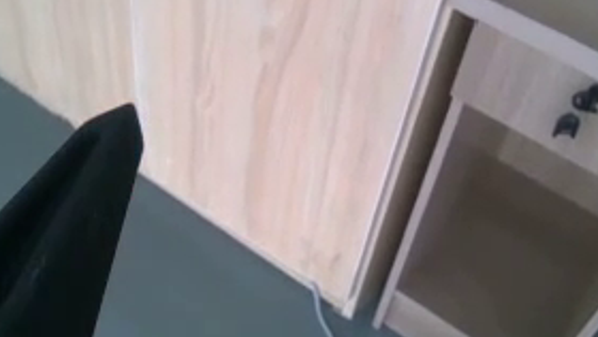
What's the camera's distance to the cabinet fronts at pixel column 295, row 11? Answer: Around 742 millimeters.
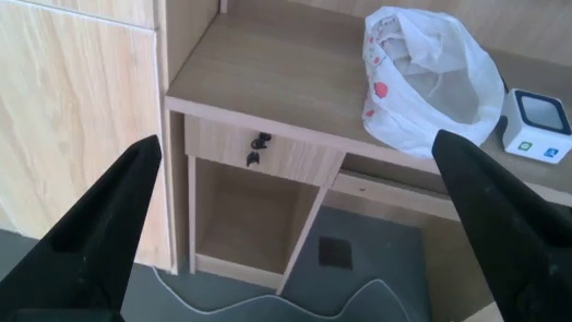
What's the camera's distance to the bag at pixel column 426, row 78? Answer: Around 679 millimeters.
